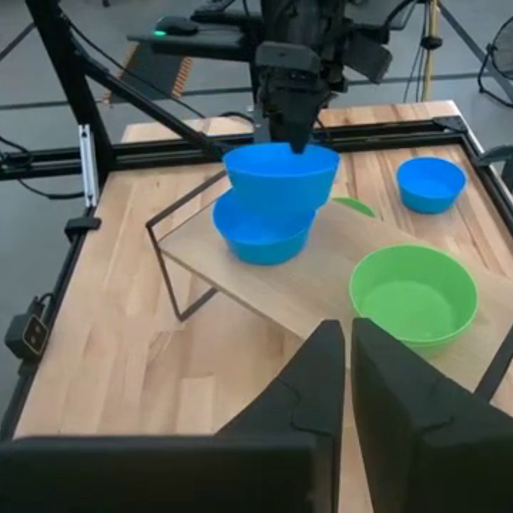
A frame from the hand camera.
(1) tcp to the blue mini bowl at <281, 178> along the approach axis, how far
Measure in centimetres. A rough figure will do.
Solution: 34
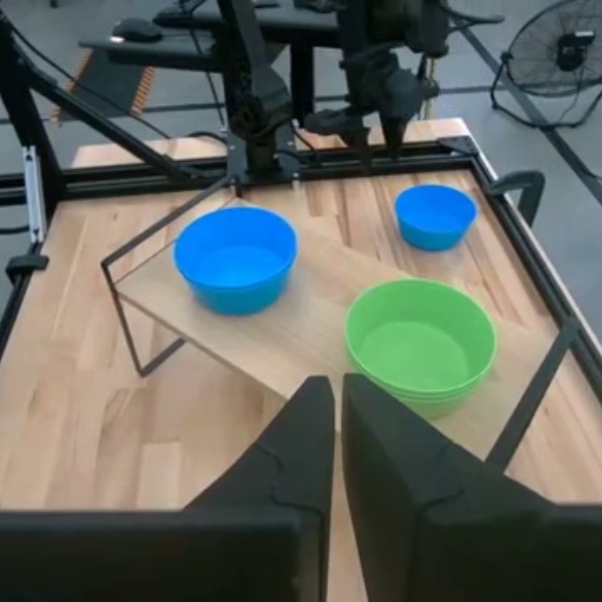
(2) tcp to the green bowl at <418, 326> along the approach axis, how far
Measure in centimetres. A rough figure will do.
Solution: 35
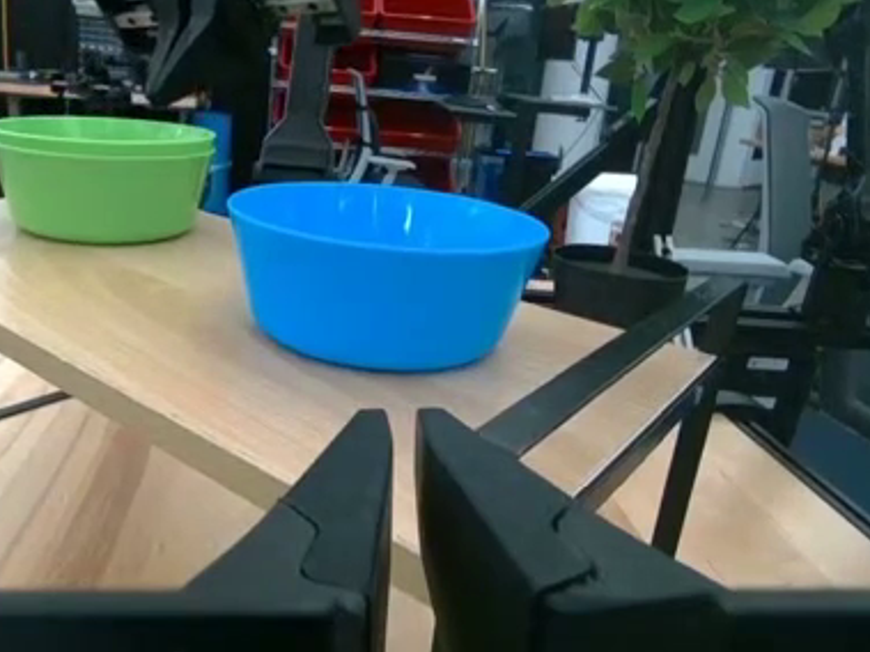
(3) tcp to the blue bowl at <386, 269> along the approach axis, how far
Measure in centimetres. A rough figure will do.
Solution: 12
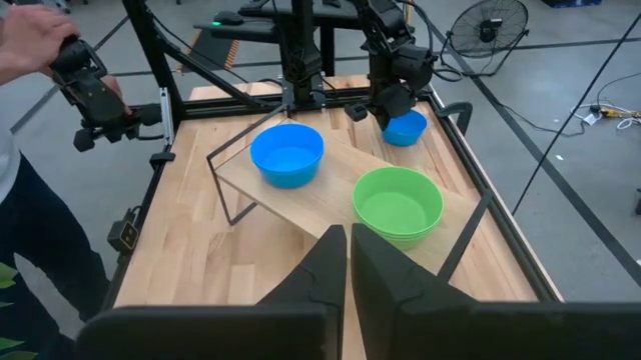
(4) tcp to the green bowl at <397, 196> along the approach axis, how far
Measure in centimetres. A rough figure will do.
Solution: 35
